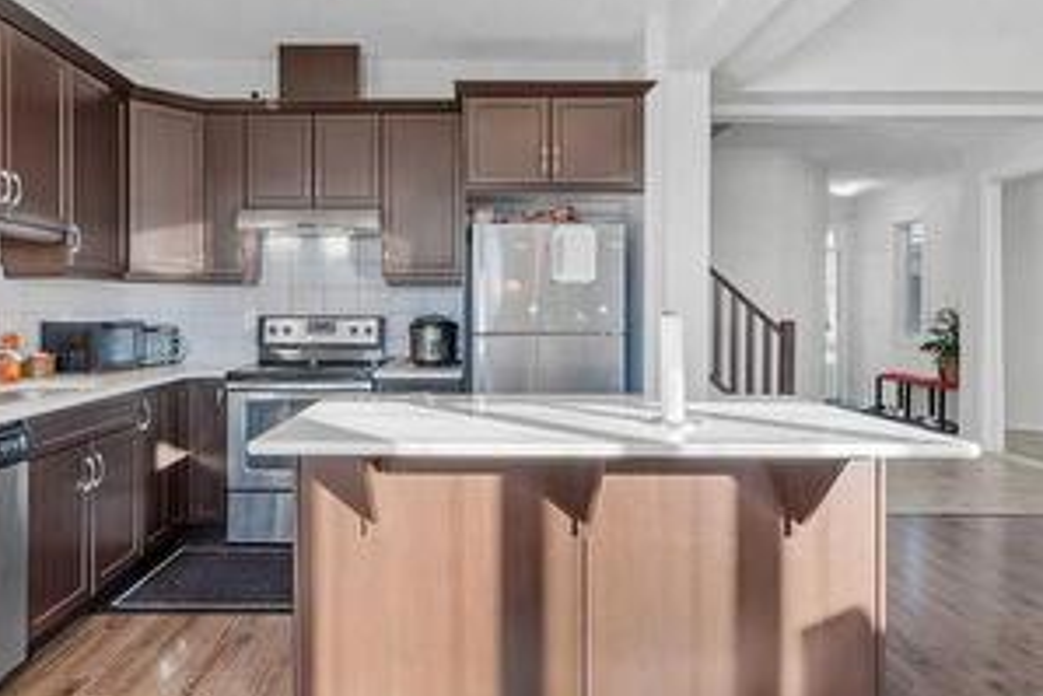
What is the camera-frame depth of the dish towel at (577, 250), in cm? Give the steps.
Opposite edges: (574, 223), (574, 284)
True span across the line of sight ≈ 31.0 cm
Span in the image = 284 - 223 = 61 px
Focal length ≈ 860 px
Distance = focal length × true span / span in the image = 860 × 31.0 / 61 = 437.0 cm
